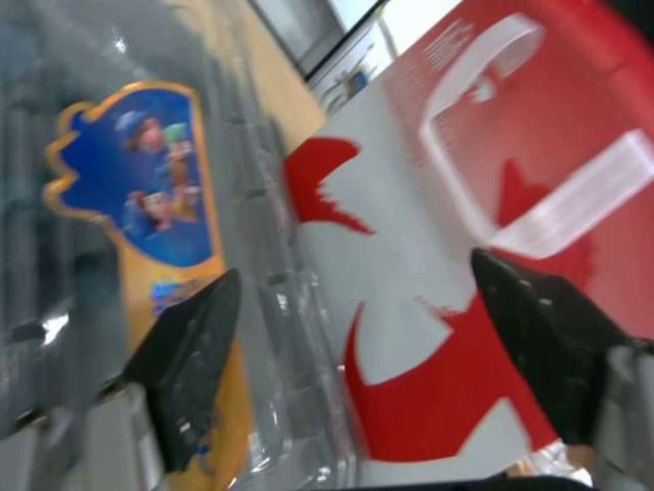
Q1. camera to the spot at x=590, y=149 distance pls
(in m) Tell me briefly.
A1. Its depth is about 0.213m.

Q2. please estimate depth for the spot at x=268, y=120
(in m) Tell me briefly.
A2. Roughly 0.430m.

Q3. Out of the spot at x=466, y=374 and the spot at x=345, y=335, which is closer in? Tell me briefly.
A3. The spot at x=466, y=374, I think.

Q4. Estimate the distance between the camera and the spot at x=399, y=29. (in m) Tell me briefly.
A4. 2.818m.

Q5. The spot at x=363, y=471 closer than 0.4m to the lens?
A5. yes

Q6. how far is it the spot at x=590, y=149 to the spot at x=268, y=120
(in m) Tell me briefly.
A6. I'd say 0.338m.

